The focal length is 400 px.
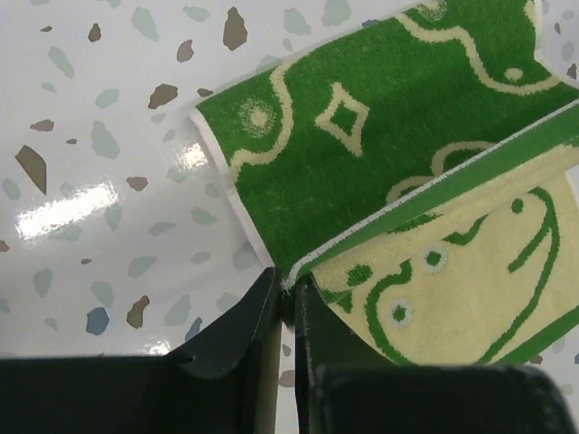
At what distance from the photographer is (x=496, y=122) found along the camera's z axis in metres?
0.27

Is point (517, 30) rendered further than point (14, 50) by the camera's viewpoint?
Yes

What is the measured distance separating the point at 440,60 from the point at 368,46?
53 mm

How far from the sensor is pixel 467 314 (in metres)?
0.29

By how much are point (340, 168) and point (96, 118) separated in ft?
0.47

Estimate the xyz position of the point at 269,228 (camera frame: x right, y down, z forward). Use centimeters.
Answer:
(-1.2, 0.7, 24.6)

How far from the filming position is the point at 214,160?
0.767 ft

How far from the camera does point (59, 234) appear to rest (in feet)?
0.74

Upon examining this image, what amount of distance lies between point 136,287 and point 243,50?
0.15 meters

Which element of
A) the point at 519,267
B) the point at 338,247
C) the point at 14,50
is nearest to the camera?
the point at 338,247

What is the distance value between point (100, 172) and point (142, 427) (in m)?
0.22

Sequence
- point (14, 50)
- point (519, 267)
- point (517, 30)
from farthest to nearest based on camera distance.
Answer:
1. point (519, 267)
2. point (517, 30)
3. point (14, 50)

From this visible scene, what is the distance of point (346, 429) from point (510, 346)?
12.76 inches

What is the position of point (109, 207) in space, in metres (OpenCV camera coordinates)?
(-0.102, -0.006, 0.231)

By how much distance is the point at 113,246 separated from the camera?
23.3 centimetres

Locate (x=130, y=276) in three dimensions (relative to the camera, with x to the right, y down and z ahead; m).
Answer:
(-0.092, 0.034, 0.236)

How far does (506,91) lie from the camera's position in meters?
0.27

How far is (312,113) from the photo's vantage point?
240 millimetres

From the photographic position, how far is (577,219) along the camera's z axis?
1.002ft

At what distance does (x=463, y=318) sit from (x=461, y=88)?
164 millimetres

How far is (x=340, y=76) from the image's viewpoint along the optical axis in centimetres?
24.2

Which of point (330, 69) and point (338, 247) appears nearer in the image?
point (338, 247)
